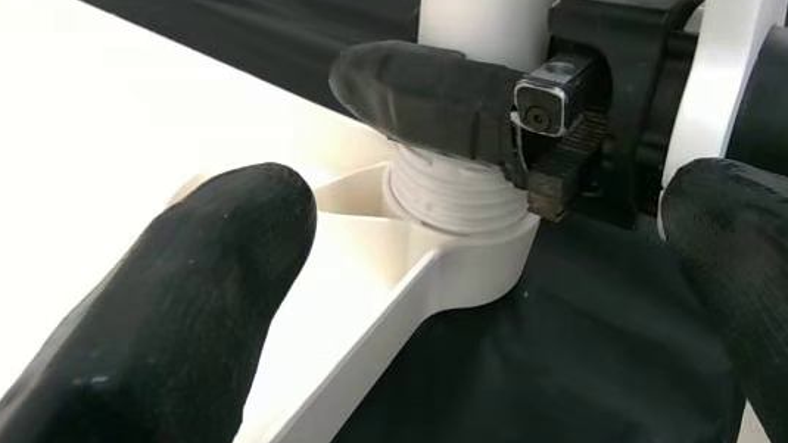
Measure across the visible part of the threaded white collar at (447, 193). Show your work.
Real size ≈ 4.1 cm
Opposite edges: (388, 178), (526, 214)
Apparent size = √((526 − 388)² + (214 − 178)²) = 143 px
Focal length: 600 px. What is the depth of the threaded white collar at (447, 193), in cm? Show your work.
Depth = focal length × real size / apparent size = 600 × 4.1 / 143 = 17.2 cm
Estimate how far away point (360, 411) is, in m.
0.170
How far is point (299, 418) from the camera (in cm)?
12.4
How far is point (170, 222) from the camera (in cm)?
7.2
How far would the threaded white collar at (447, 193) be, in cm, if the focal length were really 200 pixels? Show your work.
Depth = focal length × real size / apparent size = 200 × 4.1 / 143 = 5.7 cm
